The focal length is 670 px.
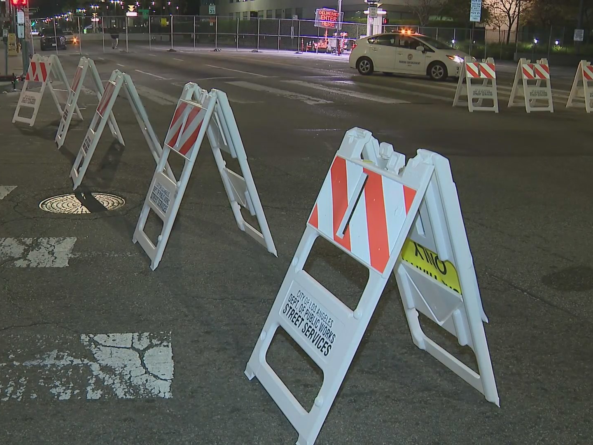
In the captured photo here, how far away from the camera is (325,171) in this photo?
8764 mm

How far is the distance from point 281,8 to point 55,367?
224 ft

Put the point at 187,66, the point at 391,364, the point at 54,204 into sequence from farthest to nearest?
the point at 187,66, the point at 54,204, the point at 391,364

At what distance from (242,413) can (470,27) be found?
5150 centimetres

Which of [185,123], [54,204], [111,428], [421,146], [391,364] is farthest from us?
[421,146]

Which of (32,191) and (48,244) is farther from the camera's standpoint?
(32,191)

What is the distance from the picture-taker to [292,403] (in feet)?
10.7

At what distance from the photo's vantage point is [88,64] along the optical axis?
29.4 ft

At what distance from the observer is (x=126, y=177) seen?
26.7 feet

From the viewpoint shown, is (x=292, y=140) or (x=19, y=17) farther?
(x=19, y=17)

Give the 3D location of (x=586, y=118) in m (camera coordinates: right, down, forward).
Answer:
(6.39, -2.29, 14.67)

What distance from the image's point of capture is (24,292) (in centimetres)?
473

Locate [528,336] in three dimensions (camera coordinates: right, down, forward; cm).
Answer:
(149, 73, 427)

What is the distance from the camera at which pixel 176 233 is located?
240 inches

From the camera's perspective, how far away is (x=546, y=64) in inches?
621

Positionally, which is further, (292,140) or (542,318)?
(292,140)

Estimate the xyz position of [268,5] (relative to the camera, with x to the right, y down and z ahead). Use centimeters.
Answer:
(-296, -2311, 7108)

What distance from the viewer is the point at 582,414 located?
11.2 feet

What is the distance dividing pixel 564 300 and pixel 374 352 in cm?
169

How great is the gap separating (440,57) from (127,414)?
71.1ft

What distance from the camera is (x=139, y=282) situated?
16.3 feet

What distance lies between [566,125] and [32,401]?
40.7 ft

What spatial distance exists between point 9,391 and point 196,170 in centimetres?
541
